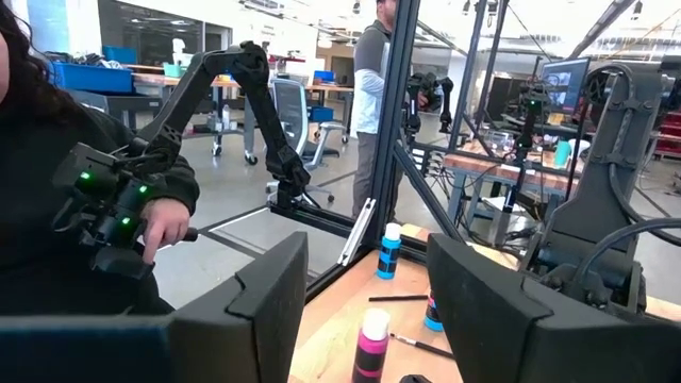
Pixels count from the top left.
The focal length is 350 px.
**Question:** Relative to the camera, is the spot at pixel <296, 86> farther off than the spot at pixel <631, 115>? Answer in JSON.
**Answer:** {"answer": true}

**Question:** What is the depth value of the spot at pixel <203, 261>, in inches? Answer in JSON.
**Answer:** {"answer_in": 85.5}

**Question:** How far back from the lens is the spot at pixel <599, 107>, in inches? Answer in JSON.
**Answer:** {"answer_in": 15.0}

